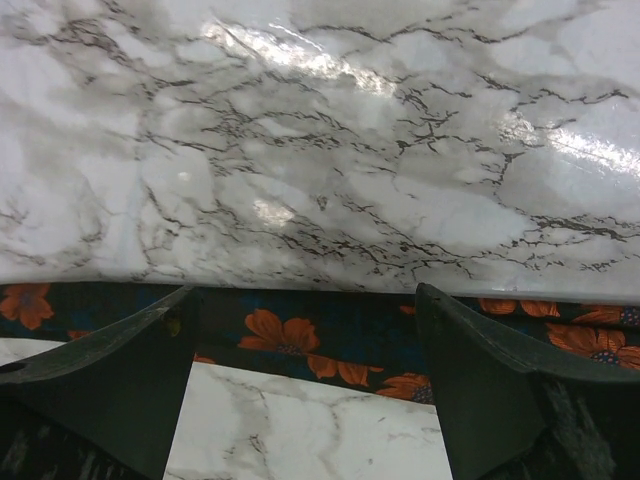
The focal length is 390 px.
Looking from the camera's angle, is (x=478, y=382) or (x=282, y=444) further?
(x=282, y=444)

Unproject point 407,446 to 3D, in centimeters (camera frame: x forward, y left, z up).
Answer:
(20.2, -4.4, -10.6)

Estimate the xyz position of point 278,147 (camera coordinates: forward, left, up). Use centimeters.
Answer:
(17.7, 2.0, 4.3)

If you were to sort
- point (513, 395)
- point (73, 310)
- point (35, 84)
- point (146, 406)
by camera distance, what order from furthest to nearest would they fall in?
point (73, 310) → point (35, 84) → point (146, 406) → point (513, 395)

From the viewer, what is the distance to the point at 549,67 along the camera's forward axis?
141mm

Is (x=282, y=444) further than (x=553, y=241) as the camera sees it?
Yes

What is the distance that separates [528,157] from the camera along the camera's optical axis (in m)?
0.15

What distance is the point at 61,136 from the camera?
20.8 cm

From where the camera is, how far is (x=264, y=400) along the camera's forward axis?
220mm

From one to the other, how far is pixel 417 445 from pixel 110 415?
6.43 inches

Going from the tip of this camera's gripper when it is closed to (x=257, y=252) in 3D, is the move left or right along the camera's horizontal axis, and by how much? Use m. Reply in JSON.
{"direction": "left", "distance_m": 0.026}

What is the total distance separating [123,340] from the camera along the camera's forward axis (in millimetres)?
92

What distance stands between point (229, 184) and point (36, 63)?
4.79 inches

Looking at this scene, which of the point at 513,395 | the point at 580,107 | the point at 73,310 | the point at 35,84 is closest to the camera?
the point at 513,395

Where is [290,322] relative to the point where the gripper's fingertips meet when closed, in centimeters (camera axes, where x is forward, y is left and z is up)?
(3.9, 0.9, -1.9)

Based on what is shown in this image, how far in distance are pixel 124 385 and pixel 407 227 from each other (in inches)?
4.80

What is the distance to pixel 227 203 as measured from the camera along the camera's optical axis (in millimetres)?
192

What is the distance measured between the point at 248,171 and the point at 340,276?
0.215ft

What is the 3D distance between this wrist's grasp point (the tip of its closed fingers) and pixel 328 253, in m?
0.04

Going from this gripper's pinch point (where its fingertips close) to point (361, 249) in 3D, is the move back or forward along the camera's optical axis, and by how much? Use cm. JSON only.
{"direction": "forward", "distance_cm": 3.1}

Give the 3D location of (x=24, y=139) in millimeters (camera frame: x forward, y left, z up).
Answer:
(216, 166, 57)

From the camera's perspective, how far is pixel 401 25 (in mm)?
150

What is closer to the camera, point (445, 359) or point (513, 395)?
point (513, 395)

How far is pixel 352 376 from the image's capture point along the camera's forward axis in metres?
0.19

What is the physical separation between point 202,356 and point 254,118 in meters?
0.13

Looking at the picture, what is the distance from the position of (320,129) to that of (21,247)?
20.5 cm

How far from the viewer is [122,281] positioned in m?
0.22
